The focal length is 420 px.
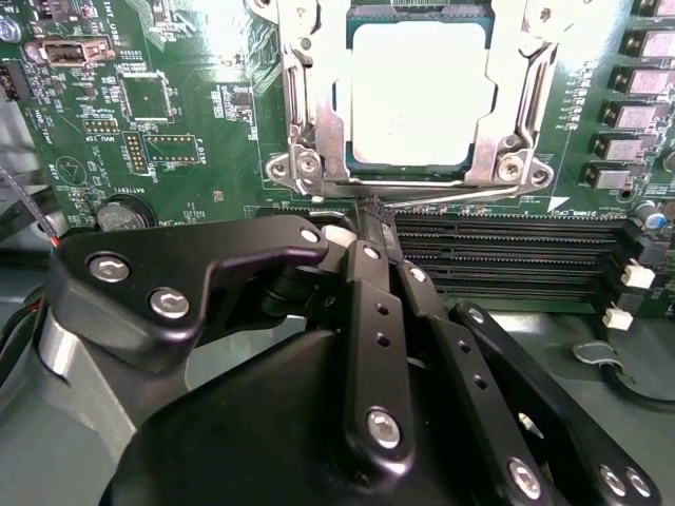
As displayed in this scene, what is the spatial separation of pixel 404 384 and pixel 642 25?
4.99 inches

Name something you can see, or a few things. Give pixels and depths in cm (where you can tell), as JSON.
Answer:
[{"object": "thin wire lever", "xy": [473, 195]}, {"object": "green board", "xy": [170, 138], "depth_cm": 15.4}]

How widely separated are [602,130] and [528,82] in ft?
0.109

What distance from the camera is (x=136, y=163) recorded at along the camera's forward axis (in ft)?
0.527

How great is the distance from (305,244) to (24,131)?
0.473ft

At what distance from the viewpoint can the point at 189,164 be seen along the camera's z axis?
0.159 meters

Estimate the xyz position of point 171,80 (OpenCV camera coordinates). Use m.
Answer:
(-0.057, -0.058, 0.142)

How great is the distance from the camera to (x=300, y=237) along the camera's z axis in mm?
111

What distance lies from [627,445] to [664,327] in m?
0.065

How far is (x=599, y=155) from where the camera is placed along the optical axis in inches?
5.45

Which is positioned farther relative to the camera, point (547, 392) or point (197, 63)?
point (197, 63)

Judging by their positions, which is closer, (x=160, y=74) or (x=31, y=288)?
(x=160, y=74)

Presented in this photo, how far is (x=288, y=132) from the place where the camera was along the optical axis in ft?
0.470

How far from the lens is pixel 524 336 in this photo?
0.177 metres

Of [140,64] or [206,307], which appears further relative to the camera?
[140,64]

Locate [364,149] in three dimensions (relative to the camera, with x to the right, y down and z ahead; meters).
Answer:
(0.009, -0.034, 0.141)

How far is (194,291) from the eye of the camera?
0.255 feet

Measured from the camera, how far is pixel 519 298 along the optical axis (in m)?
0.177
